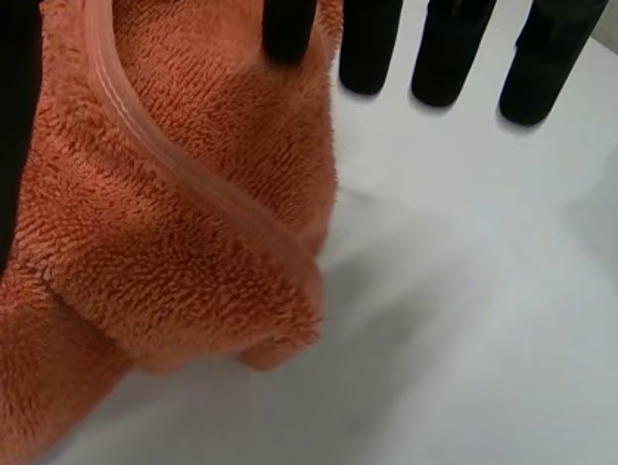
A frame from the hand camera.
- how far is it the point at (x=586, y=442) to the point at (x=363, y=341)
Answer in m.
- 0.095 m
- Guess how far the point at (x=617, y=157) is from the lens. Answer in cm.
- 42.8 cm
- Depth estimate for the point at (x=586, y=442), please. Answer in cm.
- 22.4 cm
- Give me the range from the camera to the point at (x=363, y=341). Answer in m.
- 0.216 m
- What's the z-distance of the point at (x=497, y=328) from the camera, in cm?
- 24.9 cm
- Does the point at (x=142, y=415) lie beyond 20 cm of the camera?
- no
